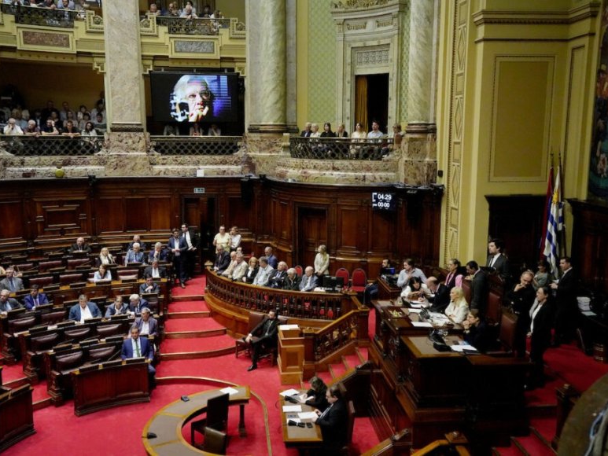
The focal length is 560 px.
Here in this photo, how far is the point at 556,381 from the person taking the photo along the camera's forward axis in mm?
7231

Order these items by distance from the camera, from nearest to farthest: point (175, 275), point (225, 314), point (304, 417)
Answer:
point (304, 417)
point (225, 314)
point (175, 275)

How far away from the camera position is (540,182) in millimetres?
10275

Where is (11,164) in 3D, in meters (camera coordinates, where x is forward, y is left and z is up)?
(15.26, 7.93, 1.72)

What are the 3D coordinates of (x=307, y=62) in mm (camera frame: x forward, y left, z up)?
(16359, -116, 4834)

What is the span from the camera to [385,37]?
593 inches

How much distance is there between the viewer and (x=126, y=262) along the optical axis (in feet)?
45.8

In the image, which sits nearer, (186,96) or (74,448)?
(74,448)

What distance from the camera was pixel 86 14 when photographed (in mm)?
16710

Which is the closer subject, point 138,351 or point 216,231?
point 138,351

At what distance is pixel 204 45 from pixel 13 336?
1094 centimetres

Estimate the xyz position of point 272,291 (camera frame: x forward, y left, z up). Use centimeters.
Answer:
(1132, 63, -128)

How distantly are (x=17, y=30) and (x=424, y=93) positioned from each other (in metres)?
11.6

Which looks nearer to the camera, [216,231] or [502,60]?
[502,60]

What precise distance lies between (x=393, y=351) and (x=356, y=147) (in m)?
7.07

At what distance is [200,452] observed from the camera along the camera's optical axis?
6.83 meters

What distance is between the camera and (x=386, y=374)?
7.36 metres

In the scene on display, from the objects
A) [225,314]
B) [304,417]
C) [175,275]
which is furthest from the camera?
[175,275]

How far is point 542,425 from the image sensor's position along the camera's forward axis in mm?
6273

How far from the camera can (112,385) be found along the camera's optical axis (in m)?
9.03

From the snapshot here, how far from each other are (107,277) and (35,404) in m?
4.23

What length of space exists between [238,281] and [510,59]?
6945 millimetres

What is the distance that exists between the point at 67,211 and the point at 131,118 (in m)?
3.22
